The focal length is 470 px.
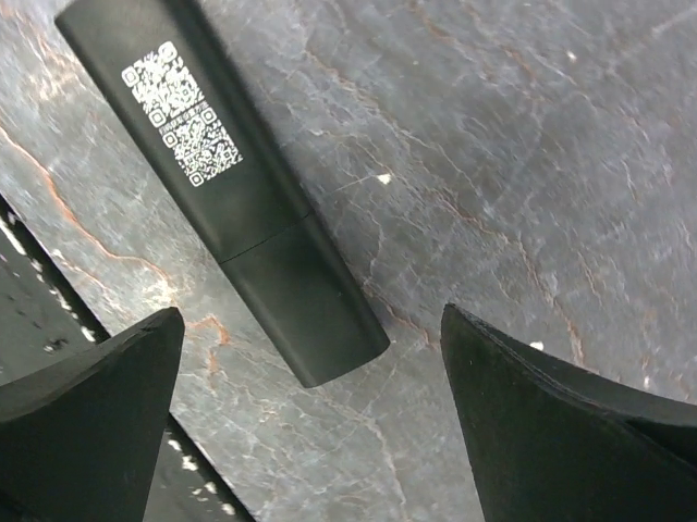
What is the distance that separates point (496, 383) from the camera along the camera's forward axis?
4.21 inches

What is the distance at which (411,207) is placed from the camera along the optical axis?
6.91 inches

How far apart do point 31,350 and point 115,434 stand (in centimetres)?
11.3

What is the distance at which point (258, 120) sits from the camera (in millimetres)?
151

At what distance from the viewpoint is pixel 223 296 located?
0.592ft

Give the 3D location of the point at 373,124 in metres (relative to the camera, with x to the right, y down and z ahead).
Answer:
(0.008, -0.047, 0.164)

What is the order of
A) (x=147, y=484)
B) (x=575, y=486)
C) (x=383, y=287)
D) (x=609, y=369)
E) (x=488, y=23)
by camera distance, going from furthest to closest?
(x=609, y=369) > (x=383, y=287) > (x=488, y=23) > (x=147, y=484) > (x=575, y=486)

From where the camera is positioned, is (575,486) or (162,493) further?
(162,493)

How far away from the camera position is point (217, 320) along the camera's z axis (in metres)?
0.18

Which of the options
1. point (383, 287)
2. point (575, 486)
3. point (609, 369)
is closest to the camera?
point (575, 486)

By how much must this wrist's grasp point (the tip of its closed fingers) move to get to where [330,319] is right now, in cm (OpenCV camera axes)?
(0.5, 0.4, 2.5)

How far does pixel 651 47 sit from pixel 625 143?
3.1cm

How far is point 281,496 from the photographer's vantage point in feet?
0.72

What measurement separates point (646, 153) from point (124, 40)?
181mm

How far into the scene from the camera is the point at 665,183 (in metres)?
0.18

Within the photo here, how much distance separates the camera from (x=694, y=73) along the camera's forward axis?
16.9cm

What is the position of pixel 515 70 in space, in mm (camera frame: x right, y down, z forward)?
(56, -65, 162)

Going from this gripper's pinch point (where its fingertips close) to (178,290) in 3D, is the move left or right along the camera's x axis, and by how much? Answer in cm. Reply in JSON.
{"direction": "left", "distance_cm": 5.4}

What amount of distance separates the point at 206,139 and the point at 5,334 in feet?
0.39

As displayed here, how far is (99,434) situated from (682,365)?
0.752ft

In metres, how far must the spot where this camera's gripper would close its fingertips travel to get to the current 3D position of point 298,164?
0.06

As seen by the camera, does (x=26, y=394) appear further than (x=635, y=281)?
No

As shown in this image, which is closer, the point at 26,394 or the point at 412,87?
the point at 26,394

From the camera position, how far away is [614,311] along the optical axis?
0.20m

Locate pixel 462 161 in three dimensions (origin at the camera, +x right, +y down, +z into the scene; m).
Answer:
(0.040, -0.036, 0.171)

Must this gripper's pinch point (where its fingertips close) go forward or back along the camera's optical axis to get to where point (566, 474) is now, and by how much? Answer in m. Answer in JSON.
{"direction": "back", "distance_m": 0.070}

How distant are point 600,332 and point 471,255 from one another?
0.224ft
